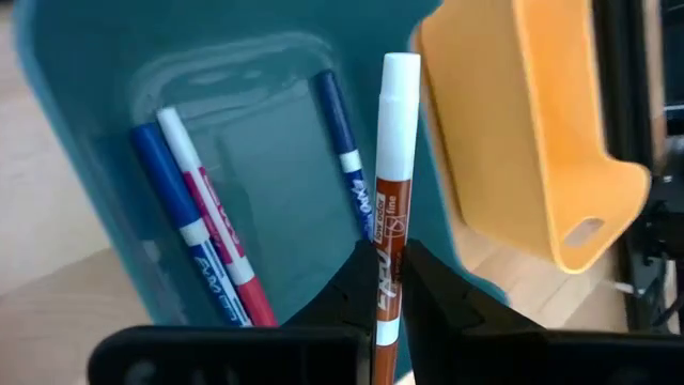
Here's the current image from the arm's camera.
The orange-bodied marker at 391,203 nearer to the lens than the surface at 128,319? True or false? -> true
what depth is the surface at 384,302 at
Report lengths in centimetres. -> It's roughly 8.7 cm from the lens.
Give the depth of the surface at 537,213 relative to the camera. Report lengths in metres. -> Maybe 0.201 m.
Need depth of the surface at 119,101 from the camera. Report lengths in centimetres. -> I'd estimate 13.6 cm.
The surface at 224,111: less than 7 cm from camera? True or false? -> false
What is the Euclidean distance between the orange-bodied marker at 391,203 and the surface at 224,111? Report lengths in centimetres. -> Approximately 11.2 cm.
